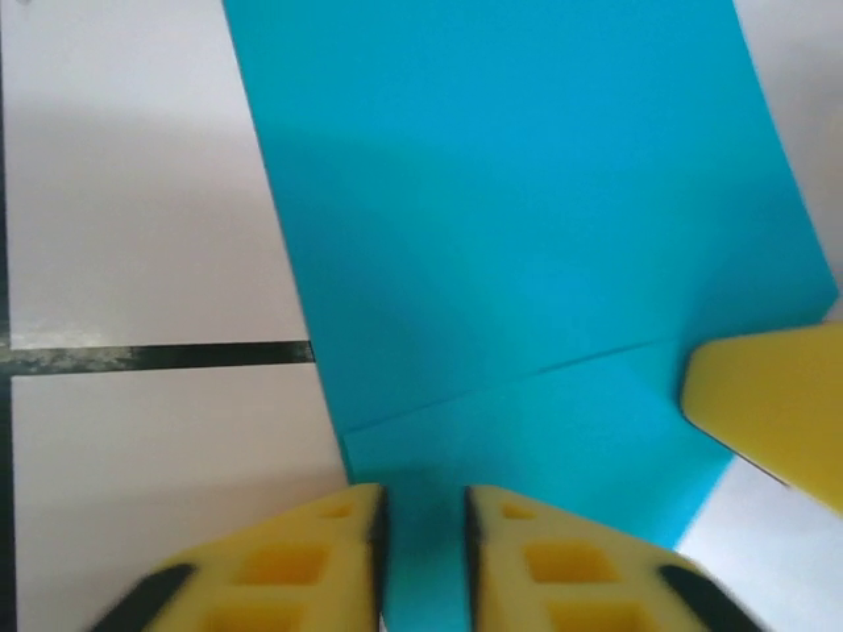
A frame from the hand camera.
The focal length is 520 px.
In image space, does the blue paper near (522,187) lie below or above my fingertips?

Above.

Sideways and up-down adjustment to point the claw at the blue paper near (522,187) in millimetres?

Right 20 mm, then up 49 mm.

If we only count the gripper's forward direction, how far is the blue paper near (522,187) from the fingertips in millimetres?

Around 40 mm.

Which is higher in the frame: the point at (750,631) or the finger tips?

The finger tips.

